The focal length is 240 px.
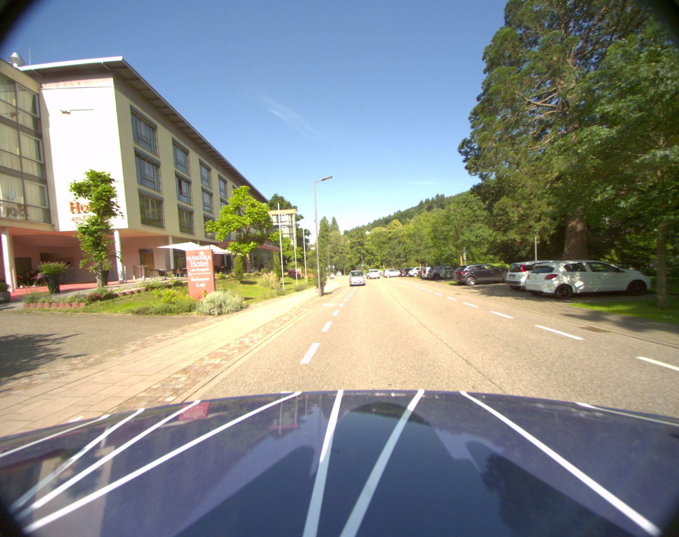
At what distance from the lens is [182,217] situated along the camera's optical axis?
22.3m

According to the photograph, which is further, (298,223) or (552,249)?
(298,223)

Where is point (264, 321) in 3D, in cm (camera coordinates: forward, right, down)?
(806, -259, 171)

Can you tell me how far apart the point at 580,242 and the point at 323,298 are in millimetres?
26811

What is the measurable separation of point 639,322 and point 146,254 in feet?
92.1

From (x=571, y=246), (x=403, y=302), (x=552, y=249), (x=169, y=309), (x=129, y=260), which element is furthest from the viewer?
(x=552, y=249)

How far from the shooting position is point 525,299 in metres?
10.5

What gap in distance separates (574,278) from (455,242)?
12.7 metres

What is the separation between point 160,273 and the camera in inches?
641

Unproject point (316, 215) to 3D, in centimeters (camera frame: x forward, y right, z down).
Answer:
(1481, -153, -342)

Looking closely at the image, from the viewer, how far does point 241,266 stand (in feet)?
56.2

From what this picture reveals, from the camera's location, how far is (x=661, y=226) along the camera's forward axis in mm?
6120

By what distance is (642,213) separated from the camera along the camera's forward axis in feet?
20.2

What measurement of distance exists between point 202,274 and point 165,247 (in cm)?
1041

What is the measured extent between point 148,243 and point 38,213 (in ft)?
19.4

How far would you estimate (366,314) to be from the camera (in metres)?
8.78

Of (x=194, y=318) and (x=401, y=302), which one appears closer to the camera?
(x=194, y=318)

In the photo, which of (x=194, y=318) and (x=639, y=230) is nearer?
(x=639, y=230)

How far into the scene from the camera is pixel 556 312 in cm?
769

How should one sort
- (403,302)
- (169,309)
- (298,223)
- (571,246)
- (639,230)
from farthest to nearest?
1. (298,223)
2. (571,246)
3. (403,302)
4. (169,309)
5. (639,230)

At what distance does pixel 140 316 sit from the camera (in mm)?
8404

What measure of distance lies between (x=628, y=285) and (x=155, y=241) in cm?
2882

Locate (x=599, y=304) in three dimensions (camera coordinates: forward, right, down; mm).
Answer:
(8606, 9338, 1184)
